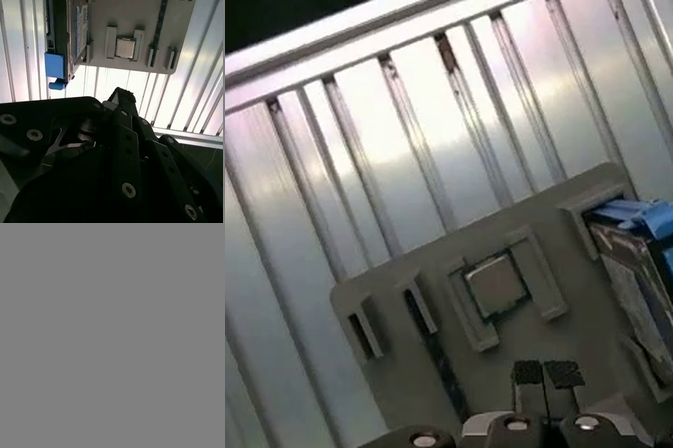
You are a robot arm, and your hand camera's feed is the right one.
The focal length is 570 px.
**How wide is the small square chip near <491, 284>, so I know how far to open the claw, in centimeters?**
3.2 cm

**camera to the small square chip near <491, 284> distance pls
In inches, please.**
14.0 in

